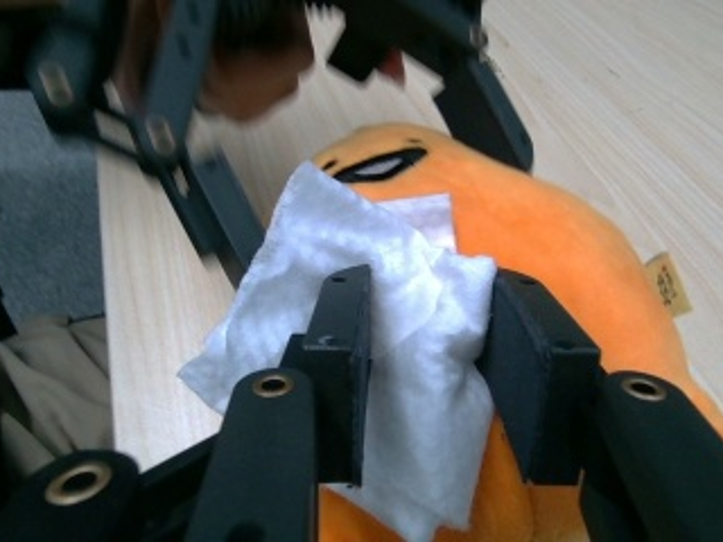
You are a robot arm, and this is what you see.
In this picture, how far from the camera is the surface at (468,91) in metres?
0.176m
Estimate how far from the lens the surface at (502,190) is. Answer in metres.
0.123m
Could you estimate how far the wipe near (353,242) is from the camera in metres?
0.102m
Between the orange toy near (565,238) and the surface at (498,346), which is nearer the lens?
the surface at (498,346)
